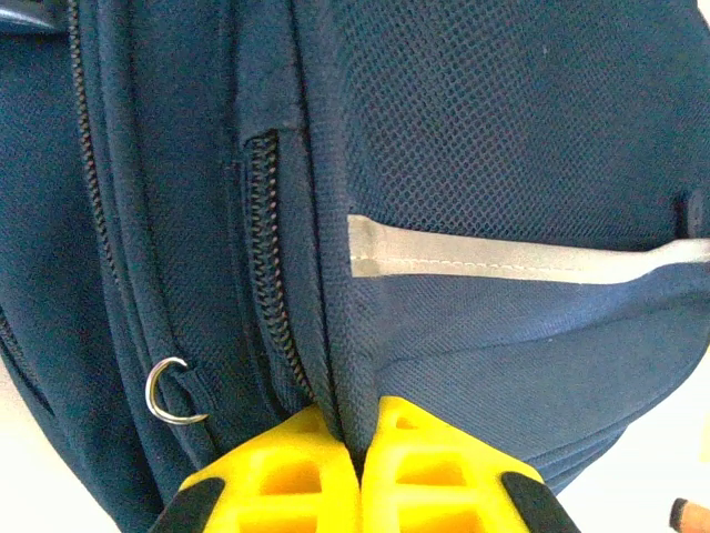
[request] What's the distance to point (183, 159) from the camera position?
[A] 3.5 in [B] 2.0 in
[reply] A
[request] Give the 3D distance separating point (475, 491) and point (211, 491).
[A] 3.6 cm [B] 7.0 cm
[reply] A
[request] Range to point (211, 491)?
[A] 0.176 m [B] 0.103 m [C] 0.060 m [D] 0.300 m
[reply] C
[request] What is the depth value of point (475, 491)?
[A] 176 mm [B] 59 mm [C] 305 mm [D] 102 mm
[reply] B
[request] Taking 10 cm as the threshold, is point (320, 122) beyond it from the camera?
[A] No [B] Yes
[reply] A
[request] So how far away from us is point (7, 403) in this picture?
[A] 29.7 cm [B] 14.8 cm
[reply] B
